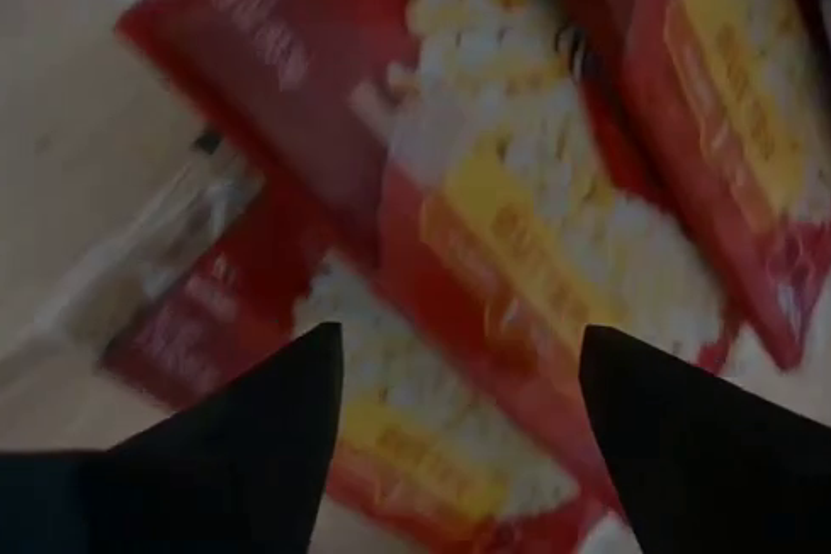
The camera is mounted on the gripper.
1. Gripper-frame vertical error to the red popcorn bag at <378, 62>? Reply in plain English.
Should be 54 millimeters up.
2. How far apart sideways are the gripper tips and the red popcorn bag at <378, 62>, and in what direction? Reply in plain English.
Something like 16 millimeters to the left.
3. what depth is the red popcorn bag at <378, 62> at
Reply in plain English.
The camera is 86 millimeters from the red popcorn bag at <378, 62>.
